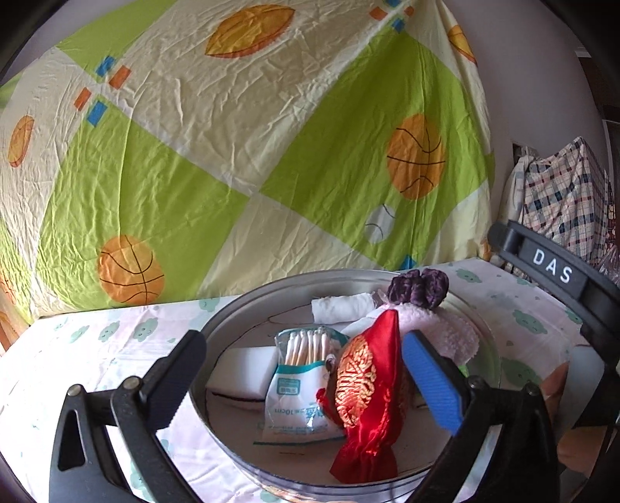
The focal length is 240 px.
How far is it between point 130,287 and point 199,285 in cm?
14.0

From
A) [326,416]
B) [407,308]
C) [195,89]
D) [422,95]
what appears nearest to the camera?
[326,416]

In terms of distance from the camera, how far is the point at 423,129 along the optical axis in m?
0.340

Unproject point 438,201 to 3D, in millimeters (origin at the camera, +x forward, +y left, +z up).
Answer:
(397, -264, 124)

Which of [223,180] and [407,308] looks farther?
[223,180]

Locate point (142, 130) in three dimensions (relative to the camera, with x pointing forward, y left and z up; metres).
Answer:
(0.254, 0.243, 0.204)

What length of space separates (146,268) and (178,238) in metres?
0.086

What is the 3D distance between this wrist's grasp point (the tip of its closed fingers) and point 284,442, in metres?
0.091

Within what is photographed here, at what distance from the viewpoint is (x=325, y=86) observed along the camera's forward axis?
11.24 inches

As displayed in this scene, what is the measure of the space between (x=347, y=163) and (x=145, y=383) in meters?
0.387

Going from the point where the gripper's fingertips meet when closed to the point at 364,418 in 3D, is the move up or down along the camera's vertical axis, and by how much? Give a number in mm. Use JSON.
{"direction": "down", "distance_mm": 46}

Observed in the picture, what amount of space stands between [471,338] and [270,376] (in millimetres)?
162

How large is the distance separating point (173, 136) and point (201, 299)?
0.277m

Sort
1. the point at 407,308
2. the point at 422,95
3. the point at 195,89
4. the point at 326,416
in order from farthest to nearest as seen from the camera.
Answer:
1. the point at 422,95
2. the point at 195,89
3. the point at 407,308
4. the point at 326,416

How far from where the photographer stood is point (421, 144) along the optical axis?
13.84 inches

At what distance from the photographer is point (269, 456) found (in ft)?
0.416

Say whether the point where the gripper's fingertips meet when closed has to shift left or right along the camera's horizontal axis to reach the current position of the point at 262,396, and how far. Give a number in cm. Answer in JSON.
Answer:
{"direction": "left", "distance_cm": 3.0}

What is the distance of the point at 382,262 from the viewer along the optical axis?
43.0 centimetres

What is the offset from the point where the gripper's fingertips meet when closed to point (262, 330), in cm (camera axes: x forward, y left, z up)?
(15.7, 5.0, -4.8)

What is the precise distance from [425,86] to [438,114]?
0.062 m

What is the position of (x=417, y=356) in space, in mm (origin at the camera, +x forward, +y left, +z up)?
(91, -51, -41)

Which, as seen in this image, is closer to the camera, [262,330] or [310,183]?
[262,330]

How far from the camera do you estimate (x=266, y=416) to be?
14.1cm

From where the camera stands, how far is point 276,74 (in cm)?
26.8

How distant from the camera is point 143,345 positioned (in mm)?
282

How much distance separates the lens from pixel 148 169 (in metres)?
0.280
